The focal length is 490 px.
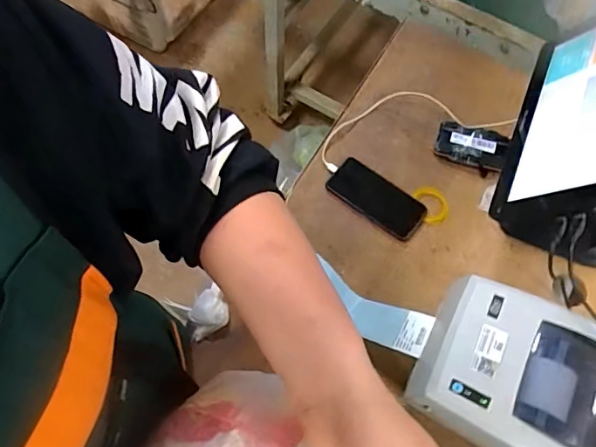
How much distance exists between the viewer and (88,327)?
0.30 m

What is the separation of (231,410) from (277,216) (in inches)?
7.32

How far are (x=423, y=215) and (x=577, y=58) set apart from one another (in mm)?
307

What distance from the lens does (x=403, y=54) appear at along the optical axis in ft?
3.06

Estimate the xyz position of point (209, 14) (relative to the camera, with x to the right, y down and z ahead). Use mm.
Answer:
(-324, -767, 1815)

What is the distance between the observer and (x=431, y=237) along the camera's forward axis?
2.617ft

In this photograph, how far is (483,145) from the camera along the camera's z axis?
832 millimetres

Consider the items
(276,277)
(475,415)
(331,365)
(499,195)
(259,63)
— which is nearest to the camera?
(331,365)

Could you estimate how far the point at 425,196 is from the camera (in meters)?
0.81

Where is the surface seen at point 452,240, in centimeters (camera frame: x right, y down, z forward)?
(24.9, 2.7, 79.8)

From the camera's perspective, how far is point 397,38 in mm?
955

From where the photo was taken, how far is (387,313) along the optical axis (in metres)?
0.70

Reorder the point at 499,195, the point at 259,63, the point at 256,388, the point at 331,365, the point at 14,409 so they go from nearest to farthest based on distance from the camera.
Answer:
1. the point at 14,409
2. the point at 331,365
3. the point at 256,388
4. the point at 499,195
5. the point at 259,63

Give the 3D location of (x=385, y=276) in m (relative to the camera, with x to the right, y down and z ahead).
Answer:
(0.137, 0.083, 0.773)

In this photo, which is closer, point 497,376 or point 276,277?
point 276,277

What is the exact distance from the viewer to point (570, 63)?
2.296 feet

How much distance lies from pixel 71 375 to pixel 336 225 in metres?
0.56

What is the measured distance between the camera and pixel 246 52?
1.87 m

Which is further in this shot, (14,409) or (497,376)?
(497,376)

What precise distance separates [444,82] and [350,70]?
0.97 meters

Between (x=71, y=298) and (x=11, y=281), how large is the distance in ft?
0.15

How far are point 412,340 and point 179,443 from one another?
36.5cm
